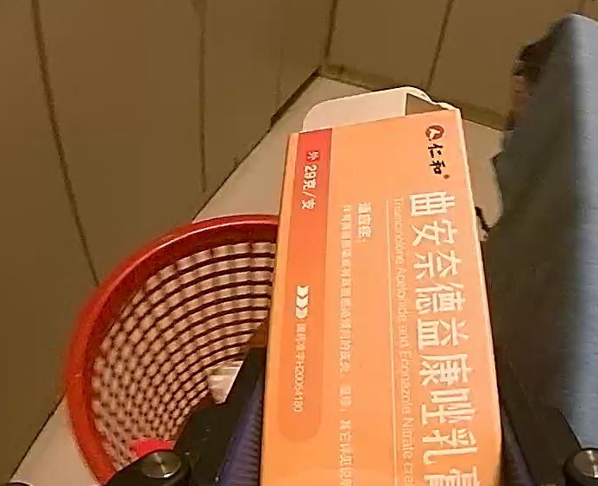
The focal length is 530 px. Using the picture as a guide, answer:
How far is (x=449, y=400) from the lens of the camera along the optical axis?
0.092 meters

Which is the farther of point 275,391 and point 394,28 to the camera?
point 394,28

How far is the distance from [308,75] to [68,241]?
106.4cm

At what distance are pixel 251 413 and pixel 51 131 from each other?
0.681m

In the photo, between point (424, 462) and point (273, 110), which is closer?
point (424, 462)

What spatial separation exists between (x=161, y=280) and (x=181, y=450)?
243 mm

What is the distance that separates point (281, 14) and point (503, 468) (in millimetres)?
1306

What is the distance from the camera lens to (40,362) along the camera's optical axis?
80.5cm

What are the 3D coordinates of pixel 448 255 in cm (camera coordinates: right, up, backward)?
(3.1, -0.3, -10.7)

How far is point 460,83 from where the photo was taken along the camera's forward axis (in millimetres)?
1576

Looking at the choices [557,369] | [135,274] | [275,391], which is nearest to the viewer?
[275,391]

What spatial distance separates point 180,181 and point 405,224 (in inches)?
40.87

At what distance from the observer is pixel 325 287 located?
0.112 meters

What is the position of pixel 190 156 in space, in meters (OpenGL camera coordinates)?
(-0.234, 0.181, -1.107)

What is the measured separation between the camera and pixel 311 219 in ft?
0.402

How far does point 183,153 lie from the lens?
1.066m

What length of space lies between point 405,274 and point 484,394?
3.0 centimetres

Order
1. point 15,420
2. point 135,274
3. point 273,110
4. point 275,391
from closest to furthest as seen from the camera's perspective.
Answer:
point 275,391 < point 135,274 < point 15,420 < point 273,110

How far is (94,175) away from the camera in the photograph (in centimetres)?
80.1

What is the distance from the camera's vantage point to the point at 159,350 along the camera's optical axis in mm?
347

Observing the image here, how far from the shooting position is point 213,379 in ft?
1.291

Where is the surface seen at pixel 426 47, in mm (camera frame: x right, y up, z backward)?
(388, 614, -1546)
